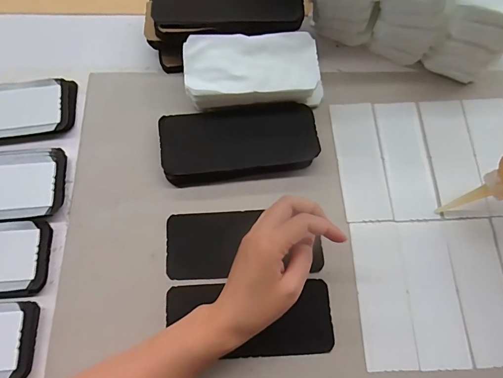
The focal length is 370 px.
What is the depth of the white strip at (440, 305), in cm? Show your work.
Opposite edges: (423, 223), (446, 368)
True size ≈ 15.5 cm
Size in pixels = √((446 − 423)² + (368 − 223)²) = 147 px
Distance = focal length × true size / size in pixels = 370 × 15.5 / 147 = 39.0 cm
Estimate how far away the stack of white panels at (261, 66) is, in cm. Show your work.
Opposite edges: (183, 72), (319, 68)
True size ≈ 16.0 cm
Size in pixels = √((319 − 183)² + (72 − 68)²) = 136 px
Distance = focal length × true size / size in pixels = 370 × 16.0 / 136 = 43.5 cm
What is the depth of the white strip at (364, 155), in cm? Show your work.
Opposite edges: (348, 104), (370, 220)
True size ≈ 13.9 cm
Size in pixels = √((370 − 348)² + (220 − 104)²) = 118 px
Distance = focal length × true size / size in pixels = 370 × 13.9 / 118 = 43.6 cm
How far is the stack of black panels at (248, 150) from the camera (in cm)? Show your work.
Opposite edges: (160, 153), (317, 135)
True size ≈ 18.4 cm
Size in pixels = √((317 − 160)² + (153 − 135)²) = 158 px
Distance = focal length × true size / size in pixels = 370 × 18.4 / 158 = 43.1 cm
